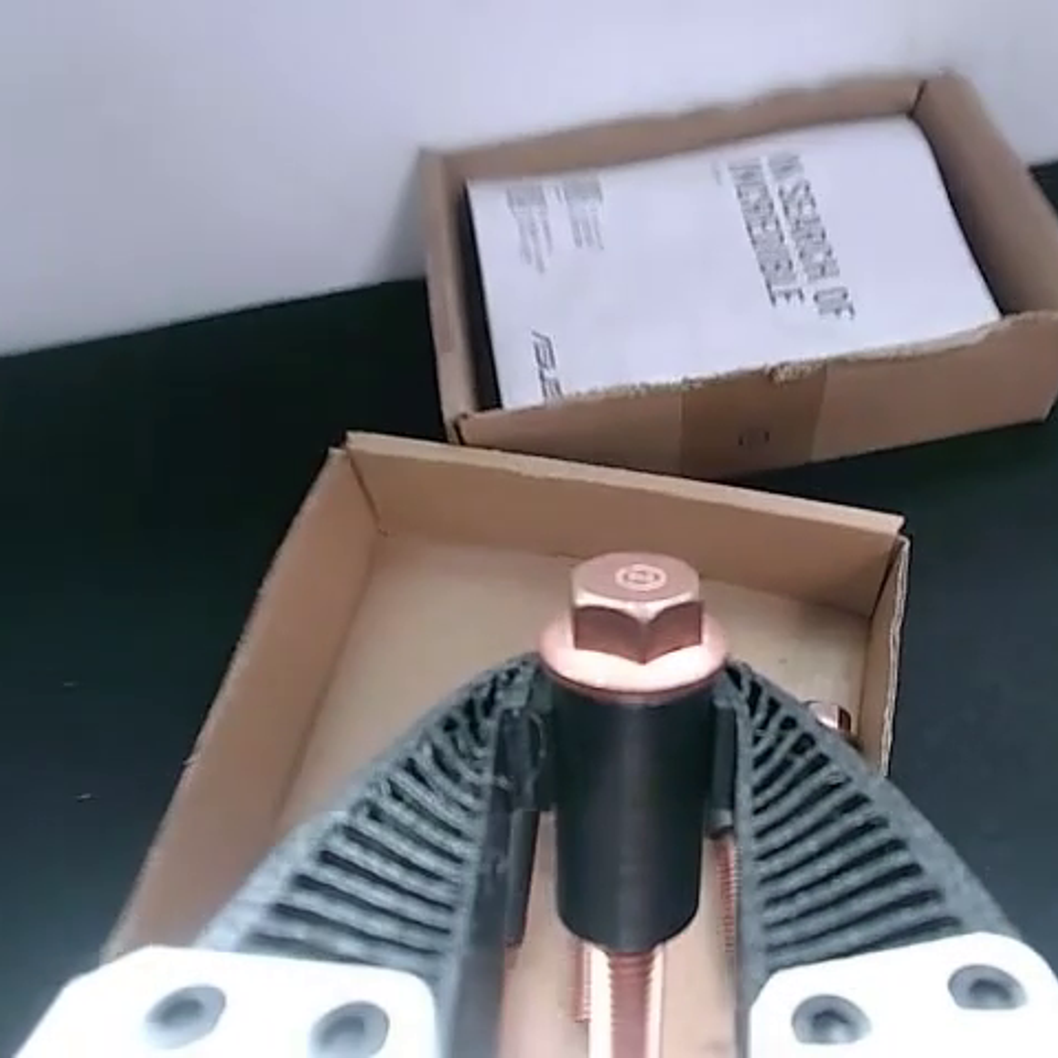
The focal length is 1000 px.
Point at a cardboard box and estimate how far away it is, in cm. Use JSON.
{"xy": [995, 375], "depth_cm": 29.8}
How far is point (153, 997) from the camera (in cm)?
7.4
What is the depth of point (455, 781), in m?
0.105
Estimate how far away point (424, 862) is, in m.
0.092
